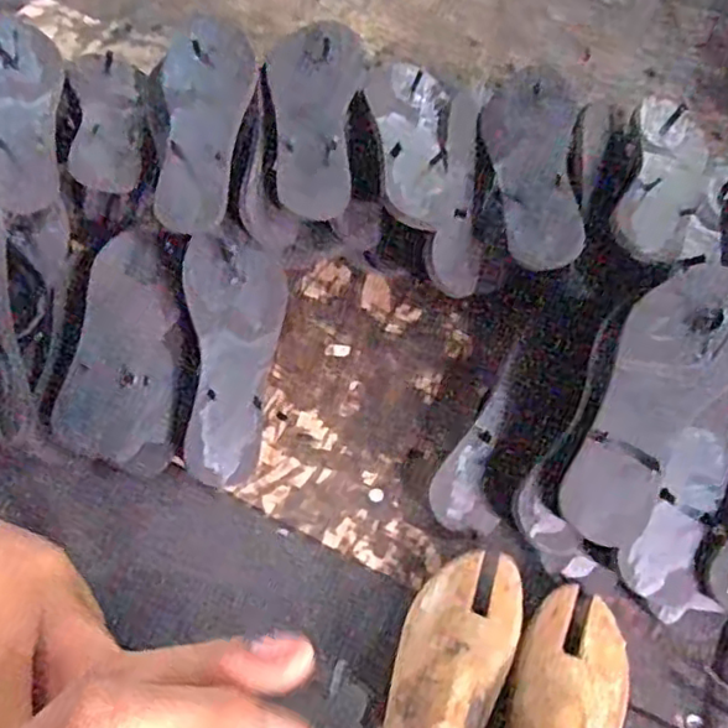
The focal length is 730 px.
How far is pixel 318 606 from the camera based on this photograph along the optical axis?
0.590 meters

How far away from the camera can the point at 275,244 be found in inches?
26.25

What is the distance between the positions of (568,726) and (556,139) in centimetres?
49.4

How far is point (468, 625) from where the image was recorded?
20.93 inches

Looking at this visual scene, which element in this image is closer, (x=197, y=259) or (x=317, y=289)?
(x=197, y=259)

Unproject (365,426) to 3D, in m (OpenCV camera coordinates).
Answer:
(0.002, 0.058, 0.675)

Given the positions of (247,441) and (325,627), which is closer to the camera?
(325,627)

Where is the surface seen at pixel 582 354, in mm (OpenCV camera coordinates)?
(179, -8, 601)

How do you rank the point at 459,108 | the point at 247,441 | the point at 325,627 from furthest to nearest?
the point at 459,108
the point at 247,441
the point at 325,627

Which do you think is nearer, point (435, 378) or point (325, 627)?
point (325, 627)

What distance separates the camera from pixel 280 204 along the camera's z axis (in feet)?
2.181

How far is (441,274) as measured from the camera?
25.96 inches

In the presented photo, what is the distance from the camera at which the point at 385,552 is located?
60.9cm

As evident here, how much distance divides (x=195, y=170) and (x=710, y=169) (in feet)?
1.602

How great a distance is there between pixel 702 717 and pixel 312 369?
16.73 inches

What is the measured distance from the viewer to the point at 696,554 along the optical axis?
54.3cm

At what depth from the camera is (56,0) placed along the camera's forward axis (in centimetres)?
97.7

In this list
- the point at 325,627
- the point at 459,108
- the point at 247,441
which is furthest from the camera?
the point at 459,108

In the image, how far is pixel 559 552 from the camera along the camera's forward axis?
579mm

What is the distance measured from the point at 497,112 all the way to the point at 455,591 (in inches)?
18.02

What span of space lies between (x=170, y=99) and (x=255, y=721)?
0.644 metres

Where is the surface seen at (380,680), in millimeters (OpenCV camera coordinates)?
(12, 237, 548)

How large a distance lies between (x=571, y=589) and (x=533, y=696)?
0.092 meters
